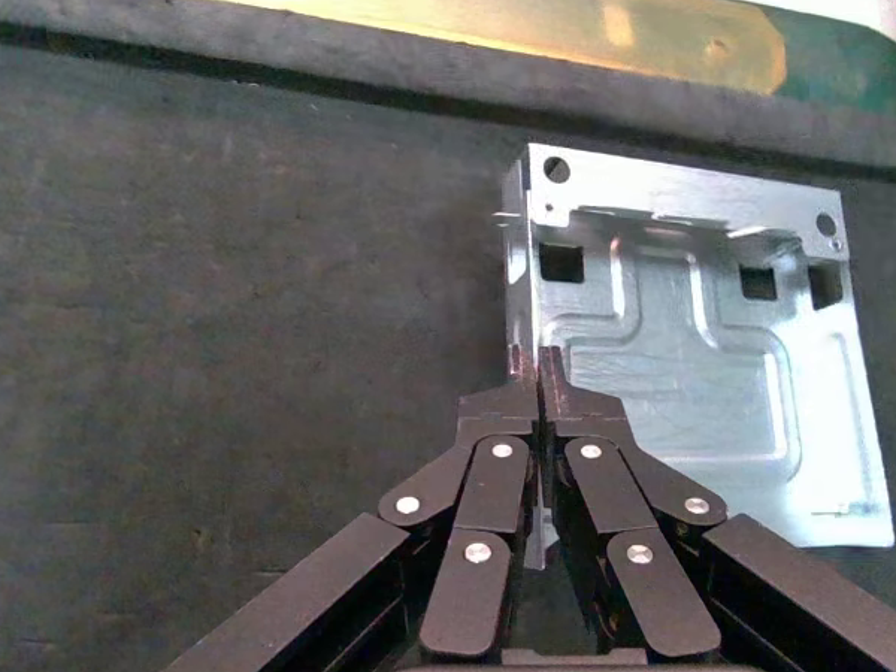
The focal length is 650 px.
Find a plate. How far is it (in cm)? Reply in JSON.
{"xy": [714, 360], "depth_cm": 18.9}
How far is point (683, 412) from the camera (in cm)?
18.3
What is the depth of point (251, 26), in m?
0.204
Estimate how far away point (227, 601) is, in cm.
16.7
